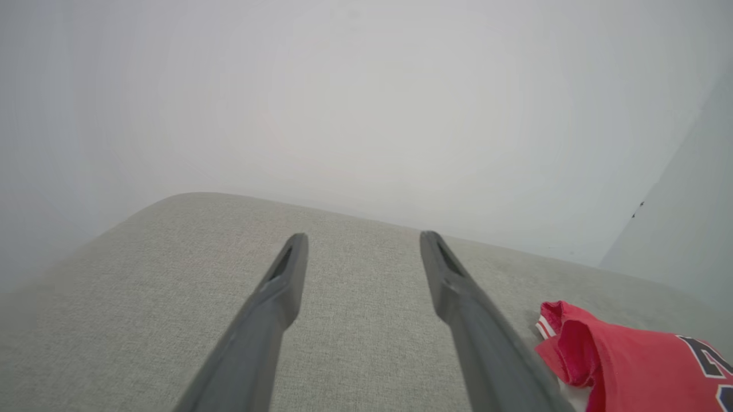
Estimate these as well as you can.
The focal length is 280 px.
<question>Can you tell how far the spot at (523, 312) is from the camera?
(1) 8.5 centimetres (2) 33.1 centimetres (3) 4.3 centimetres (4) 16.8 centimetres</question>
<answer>(2) 33.1 centimetres</answer>
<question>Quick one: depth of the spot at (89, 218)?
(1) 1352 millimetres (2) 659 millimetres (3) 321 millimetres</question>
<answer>(2) 659 millimetres</answer>
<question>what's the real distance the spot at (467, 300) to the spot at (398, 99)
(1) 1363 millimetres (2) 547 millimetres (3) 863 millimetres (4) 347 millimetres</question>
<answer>(2) 547 millimetres</answer>
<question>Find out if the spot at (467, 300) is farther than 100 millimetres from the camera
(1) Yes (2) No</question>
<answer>(2) No</answer>
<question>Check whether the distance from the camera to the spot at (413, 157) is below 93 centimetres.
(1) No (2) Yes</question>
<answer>(2) Yes</answer>
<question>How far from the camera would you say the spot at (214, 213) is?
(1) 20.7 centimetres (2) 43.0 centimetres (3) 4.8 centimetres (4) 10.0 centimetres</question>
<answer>(2) 43.0 centimetres</answer>
